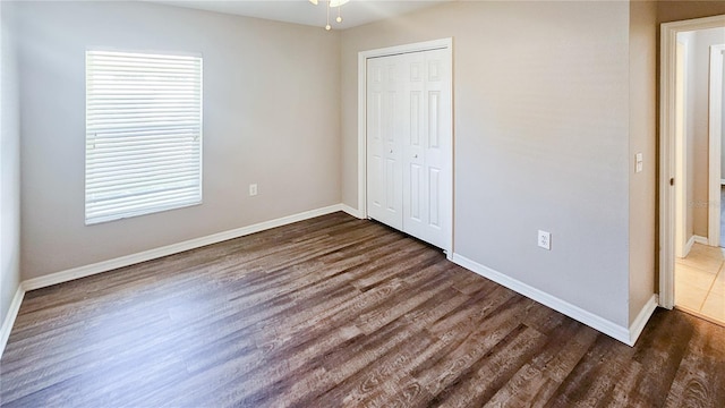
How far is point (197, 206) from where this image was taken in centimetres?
388

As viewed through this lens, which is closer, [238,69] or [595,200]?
[595,200]

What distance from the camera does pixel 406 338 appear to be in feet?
7.75

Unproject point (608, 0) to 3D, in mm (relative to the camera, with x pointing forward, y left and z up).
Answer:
(2166, -1411, 1164)

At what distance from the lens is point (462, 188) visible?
131 inches

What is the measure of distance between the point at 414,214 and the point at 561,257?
167 centimetres

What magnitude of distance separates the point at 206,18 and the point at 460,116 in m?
2.59

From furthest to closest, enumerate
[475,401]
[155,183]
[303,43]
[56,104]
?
[303,43] > [155,183] > [56,104] > [475,401]

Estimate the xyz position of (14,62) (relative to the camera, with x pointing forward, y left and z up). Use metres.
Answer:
(2.66, 2.45, 0.99)

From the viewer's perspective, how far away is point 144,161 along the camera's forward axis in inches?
137

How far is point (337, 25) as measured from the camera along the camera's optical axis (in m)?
4.38

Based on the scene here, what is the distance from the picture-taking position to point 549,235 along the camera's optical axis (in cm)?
266

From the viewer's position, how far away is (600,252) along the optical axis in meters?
2.38

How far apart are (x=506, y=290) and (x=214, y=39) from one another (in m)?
3.54

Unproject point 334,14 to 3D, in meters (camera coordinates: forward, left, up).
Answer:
(3.82, 0.28, 1.92)

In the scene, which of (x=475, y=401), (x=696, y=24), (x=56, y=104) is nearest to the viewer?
(x=475, y=401)

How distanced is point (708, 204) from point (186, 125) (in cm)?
515

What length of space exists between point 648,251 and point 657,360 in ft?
2.44

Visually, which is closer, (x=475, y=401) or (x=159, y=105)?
(x=475, y=401)

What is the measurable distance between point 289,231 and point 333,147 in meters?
1.28

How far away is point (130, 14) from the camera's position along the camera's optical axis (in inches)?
127

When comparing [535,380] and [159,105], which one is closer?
[535,380]

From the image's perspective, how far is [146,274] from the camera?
3301 mm
